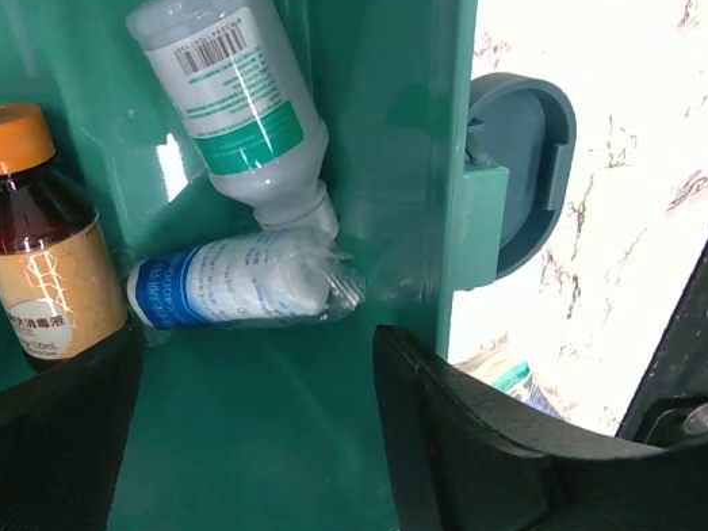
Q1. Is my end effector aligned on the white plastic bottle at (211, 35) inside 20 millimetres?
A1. No

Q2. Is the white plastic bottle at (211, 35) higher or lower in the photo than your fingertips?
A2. Higher

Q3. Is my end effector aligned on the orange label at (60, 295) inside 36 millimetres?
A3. No

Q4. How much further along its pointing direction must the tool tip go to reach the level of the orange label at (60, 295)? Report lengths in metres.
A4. Approximately 0.036 metres

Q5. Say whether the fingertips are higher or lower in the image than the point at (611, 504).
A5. Higher

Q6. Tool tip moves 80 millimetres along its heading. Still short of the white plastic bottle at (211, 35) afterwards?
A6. No

